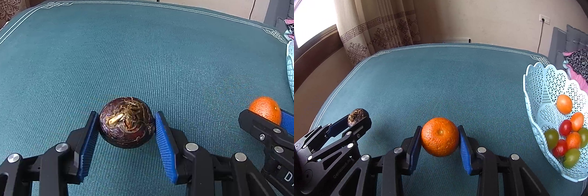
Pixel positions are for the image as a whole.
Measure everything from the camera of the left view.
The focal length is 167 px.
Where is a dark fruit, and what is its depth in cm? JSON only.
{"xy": [126, 126], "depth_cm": 10.6}
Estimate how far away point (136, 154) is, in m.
0.14
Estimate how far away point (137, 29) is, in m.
0.29
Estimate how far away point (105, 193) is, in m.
0.11
